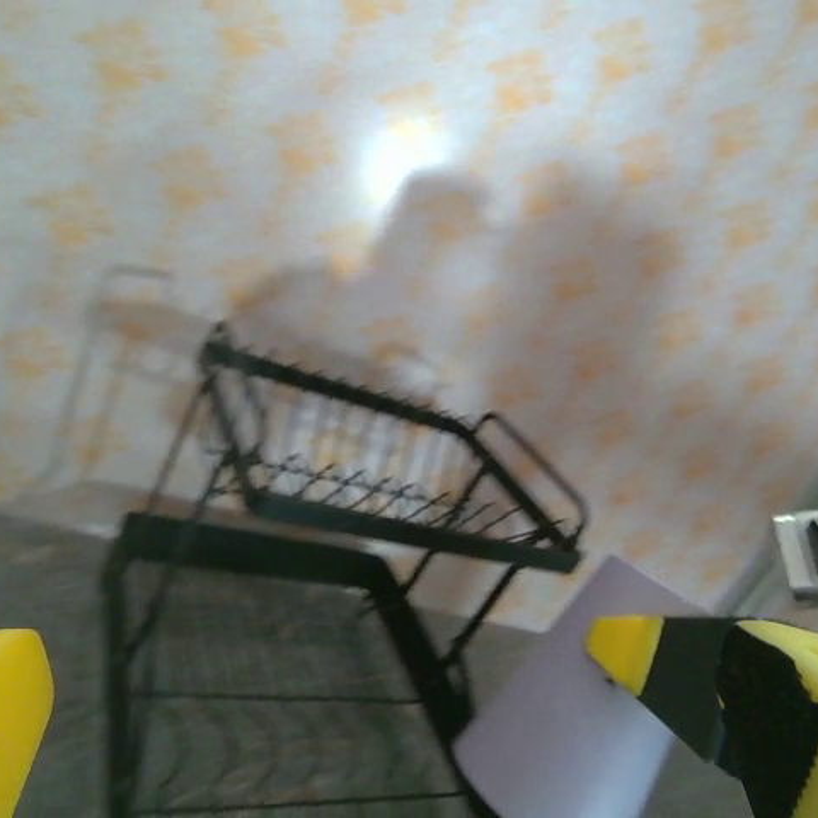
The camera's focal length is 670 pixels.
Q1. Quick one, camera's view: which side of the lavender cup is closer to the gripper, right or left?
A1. left

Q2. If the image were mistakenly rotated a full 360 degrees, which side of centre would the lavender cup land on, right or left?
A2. right

